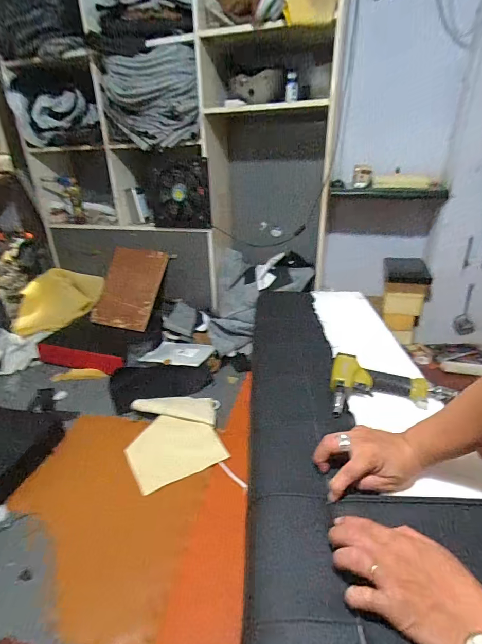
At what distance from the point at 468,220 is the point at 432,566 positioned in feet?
4.919

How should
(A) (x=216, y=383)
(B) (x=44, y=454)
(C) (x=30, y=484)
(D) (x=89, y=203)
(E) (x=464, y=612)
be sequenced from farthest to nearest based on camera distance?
(D) (x=89, y=203), (A) (x=216, y=383), (B) (x=44, y=454), (C) (x=30, y=484), (E) (x=464, y=612)

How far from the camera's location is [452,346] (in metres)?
1.615

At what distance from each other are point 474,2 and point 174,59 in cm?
119.8

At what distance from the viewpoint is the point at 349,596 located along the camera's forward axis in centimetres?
34.1

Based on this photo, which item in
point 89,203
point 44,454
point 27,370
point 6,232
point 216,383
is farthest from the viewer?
point 6,232

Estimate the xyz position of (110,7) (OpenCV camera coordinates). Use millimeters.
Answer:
(-525, -1254, 1458)

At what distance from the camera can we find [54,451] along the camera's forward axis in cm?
112.9

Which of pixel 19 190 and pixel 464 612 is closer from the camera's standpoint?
pixel 464 612

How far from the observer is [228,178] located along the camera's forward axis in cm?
175.7

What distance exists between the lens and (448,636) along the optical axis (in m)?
0.311

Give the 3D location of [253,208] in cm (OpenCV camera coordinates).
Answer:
(6.1, -56.4, 180.7)

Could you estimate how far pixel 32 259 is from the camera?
2100 millimetres

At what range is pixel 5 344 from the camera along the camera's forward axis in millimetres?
1697

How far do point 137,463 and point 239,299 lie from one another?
0.927 meters

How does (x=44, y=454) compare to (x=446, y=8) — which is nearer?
(x=44, y=454)

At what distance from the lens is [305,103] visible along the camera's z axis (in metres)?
1.397

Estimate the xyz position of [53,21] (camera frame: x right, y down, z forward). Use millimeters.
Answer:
(-811, -1289, 1559)

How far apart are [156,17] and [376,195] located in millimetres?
1151

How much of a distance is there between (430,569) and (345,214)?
5.242ft

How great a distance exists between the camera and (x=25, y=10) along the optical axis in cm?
148.9

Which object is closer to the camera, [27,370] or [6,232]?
[27,370]

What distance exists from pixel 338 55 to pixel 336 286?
3.624ft
